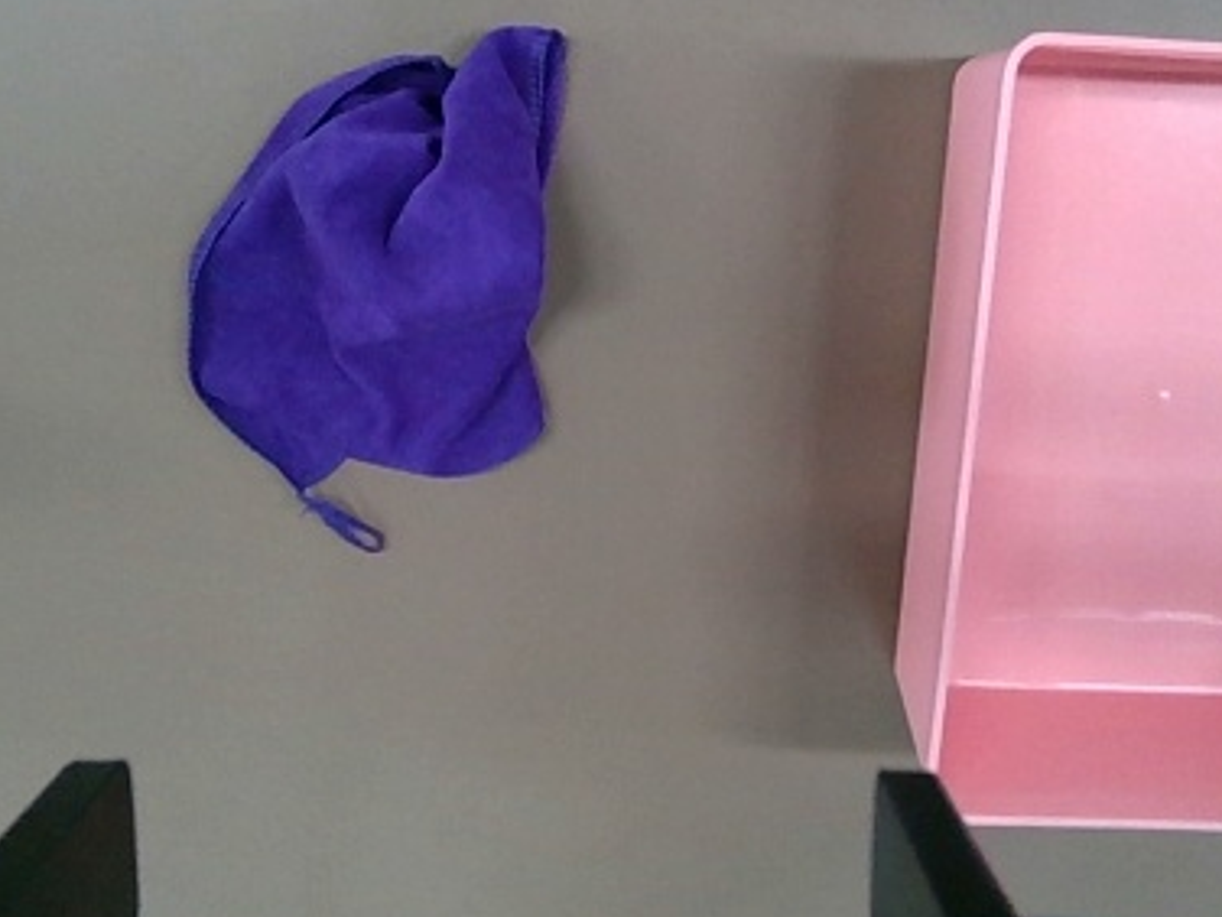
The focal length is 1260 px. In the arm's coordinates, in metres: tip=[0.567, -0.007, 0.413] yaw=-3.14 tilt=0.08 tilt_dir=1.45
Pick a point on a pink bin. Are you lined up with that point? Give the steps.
Pink bin: at (950, 531)
Spot straight below the gripper: (575, 285)
Error right in the image ≈ 0.150 m
Error up in the image ≈ -0.085 m
Image right, in the arm's axes = (cos(yaw), sin(yaw)) = (cos(-3.14), sin(-3.14)) = (-1.000, -0.002)
Image up, in the arm's axes = (-sin(yaw), cos(yaw)) = (0.002, -1.000)
Move = error right * image right + error up * image up = 0.150 * (-1.000, -0.002) + (-0.085) * (0.002, -1.000) = (-0.150, 0.085) m
Target = tip + move = (0.567, -0.007) + (-0.150, 0.085) = (0.417, 0.078) m
Length of the move = sqrt((-0.150)^2 + 0.085^2) = 0.172 m
Lined up (within 0.02 m)? 0.172 >= 0.02, so no
